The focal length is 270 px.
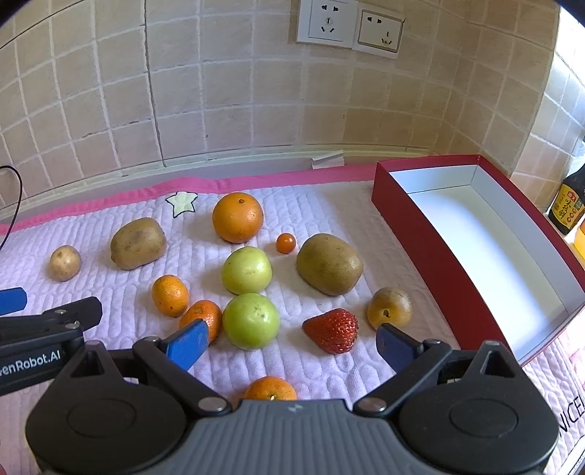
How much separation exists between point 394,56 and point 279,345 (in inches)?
17.96

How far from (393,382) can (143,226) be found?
28.8cm

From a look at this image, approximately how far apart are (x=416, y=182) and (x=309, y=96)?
0.21 m

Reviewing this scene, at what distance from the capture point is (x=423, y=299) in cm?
27.8

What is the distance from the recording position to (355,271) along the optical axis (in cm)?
25.5

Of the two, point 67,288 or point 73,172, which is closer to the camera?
point 67,288

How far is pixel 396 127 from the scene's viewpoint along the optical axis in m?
0.45

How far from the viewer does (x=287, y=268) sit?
0.979 feet

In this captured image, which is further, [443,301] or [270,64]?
[270,64]

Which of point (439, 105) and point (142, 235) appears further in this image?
point (439, 105)

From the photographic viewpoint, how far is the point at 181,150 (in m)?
0.39

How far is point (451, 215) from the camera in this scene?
1.202 feet

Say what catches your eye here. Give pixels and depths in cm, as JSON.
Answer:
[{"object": "green apple", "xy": [251, 320], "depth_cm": 21.1}, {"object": "mandarin", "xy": [271, 389], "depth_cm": 18.6}, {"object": "tiny cherry tomato", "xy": [286, 243], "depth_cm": 30.5}, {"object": "red box", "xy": [431, 256], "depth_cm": 27.0}, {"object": "quilted mat", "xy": [329, 219], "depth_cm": 35.6}, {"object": "red strawberry", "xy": [333, 331], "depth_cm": 22.0}]

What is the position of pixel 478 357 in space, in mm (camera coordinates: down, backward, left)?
(32, -68, -59)

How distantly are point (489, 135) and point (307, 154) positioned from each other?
1.088ft

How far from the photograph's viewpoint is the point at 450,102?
41.0cm

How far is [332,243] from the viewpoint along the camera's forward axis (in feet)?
0.87

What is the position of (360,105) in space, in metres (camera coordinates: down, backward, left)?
(-0.257, -0.400, -0.113)
